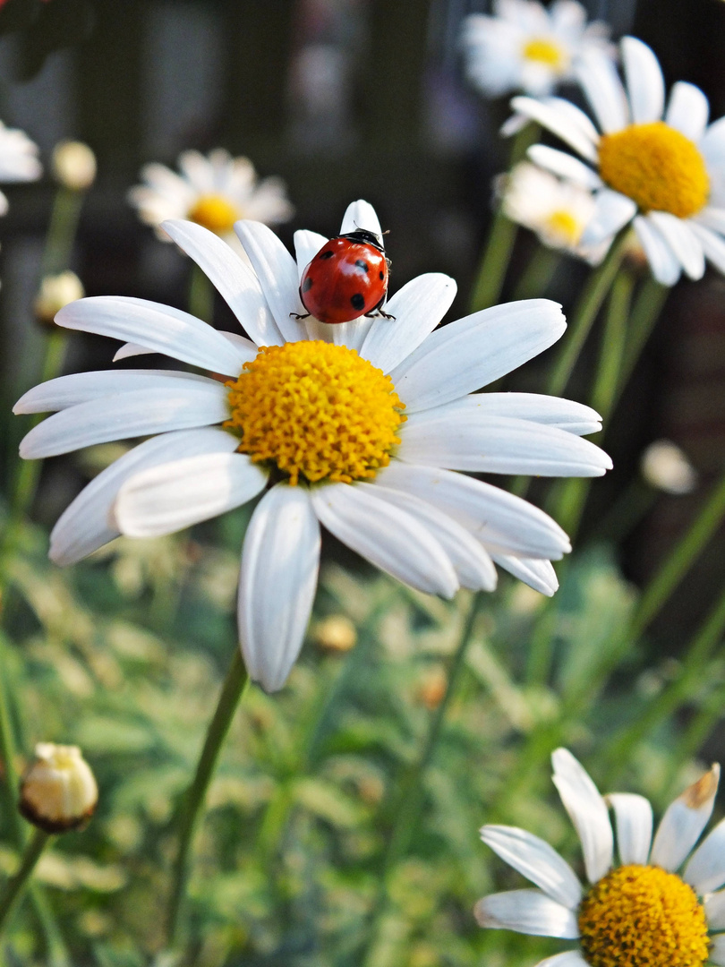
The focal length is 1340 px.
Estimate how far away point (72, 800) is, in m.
0.095
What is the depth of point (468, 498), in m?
0.084
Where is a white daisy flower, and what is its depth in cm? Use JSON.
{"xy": [319, 433], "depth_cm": 9.1}
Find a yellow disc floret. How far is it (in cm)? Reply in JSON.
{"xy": [315, 412], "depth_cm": 9.1}
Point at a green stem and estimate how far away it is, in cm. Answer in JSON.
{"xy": [201, 783], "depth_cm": 9.2}
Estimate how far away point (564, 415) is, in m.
0.092
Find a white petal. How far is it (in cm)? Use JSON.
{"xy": [127, 419], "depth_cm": 8.6}
